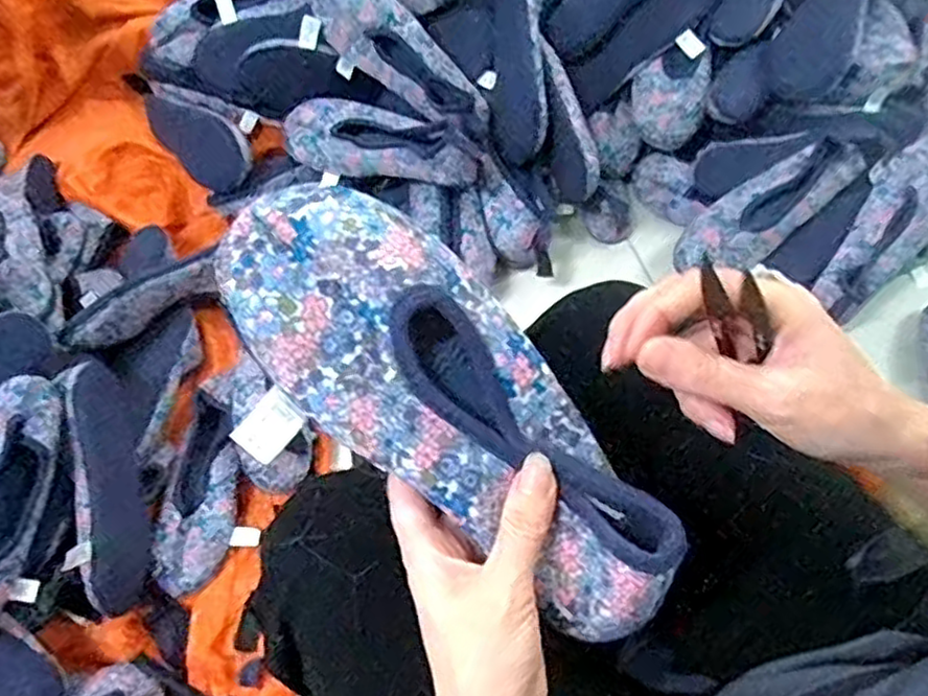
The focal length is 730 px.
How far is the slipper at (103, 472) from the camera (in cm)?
78.0
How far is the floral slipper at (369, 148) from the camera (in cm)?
93.9
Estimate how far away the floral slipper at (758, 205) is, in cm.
90.7
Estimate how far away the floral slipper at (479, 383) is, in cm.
31.8
